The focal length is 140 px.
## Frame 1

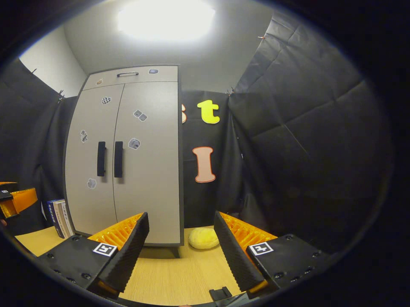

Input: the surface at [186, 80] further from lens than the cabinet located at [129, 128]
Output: Yes
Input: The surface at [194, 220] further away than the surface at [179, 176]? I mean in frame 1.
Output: Yes
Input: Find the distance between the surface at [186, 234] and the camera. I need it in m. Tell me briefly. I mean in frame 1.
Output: I'd estimate 0.749 meters.
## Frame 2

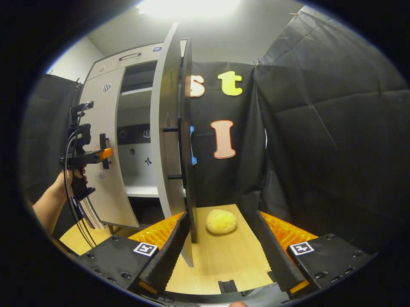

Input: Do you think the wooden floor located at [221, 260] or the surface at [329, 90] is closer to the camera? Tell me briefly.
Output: The surface at [329, 90], it seems.
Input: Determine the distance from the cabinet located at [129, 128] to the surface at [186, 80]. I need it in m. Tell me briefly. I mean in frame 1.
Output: About 1.256 meters.
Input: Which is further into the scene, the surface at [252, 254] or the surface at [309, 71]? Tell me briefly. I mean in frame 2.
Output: Looks like the surface at [252, 254].
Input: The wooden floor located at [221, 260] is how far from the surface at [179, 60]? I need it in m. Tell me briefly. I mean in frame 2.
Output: I'd say 0.891 meters.
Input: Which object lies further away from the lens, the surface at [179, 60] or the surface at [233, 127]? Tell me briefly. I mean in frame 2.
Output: The surface at [233, 127] is further away.
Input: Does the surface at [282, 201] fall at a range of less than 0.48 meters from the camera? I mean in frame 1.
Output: No
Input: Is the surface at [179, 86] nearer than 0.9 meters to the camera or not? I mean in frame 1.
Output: Yes
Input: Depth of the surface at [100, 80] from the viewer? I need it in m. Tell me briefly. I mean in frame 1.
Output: That's 0.454 meters.
